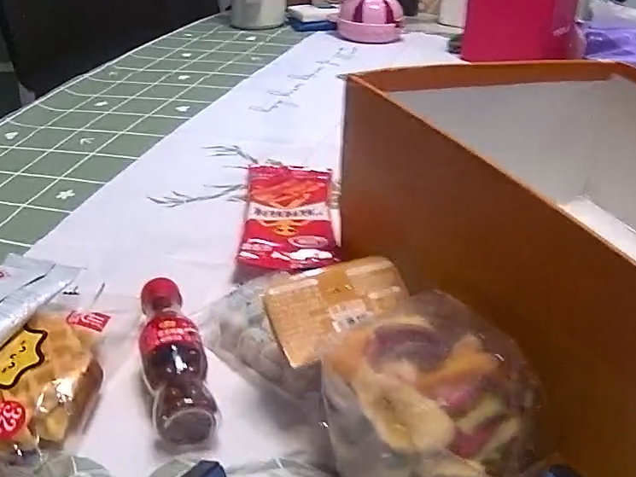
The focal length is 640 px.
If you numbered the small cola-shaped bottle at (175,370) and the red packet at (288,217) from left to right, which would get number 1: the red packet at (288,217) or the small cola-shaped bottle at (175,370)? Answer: The small cola-shaped bottle
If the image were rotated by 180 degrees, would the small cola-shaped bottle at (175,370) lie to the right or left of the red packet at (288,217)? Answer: Right
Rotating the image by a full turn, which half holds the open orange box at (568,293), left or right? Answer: Right
